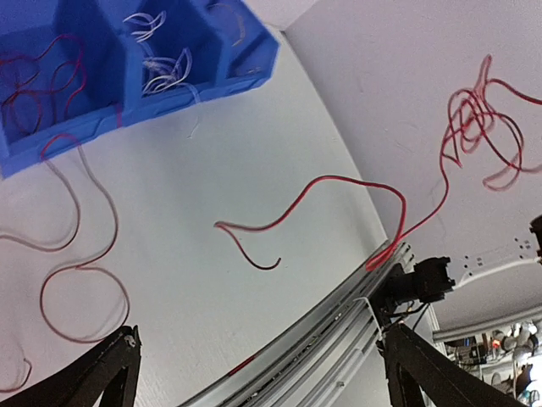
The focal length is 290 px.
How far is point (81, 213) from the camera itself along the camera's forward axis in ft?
0.85

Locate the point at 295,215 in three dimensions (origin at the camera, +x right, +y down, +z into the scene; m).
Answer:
(0.055, 0.029, 0.484)

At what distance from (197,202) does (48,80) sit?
254 mm

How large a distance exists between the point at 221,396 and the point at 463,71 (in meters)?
0.80

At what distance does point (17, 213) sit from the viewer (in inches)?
8.26

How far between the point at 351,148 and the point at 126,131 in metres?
0.62

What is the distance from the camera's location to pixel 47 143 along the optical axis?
0.21 meters

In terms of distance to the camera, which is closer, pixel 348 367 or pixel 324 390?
pixel 324 390

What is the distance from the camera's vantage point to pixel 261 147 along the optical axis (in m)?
0.49

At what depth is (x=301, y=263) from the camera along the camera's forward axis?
449 millimetres

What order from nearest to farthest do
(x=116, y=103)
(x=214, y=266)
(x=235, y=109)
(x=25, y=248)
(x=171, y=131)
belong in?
(x=25, y=248) < (x=116, y=103) < (x=214, y=266) < (x=171, y=131) < (x=235, y=109)

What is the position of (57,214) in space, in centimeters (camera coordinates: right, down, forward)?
(-20.6, 1.6, 23.9)

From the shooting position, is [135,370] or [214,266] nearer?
[135,370]

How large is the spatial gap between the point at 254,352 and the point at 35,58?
1.554 feet

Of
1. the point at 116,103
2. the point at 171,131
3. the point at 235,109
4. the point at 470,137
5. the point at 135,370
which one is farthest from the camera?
the point at 470,137

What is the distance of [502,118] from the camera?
495mm

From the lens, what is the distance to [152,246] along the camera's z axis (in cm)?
29.9

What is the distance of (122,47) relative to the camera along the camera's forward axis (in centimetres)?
23.3

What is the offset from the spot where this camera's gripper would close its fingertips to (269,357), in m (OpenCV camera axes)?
(0.009, 0.154, 0.245)

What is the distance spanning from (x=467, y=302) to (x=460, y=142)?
423 mm

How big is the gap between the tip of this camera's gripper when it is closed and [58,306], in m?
0.23

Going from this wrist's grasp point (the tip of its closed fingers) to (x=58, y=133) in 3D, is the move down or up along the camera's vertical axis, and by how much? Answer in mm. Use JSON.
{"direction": "up", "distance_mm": 112}

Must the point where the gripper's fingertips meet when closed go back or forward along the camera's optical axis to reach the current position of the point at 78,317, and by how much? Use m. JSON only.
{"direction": "forward", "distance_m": 0.124}

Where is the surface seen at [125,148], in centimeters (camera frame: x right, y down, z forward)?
(-16.7, -6.1, 32.2)

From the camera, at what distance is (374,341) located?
476 mm

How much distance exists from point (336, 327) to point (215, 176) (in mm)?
307

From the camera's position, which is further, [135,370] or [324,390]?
[324,390]
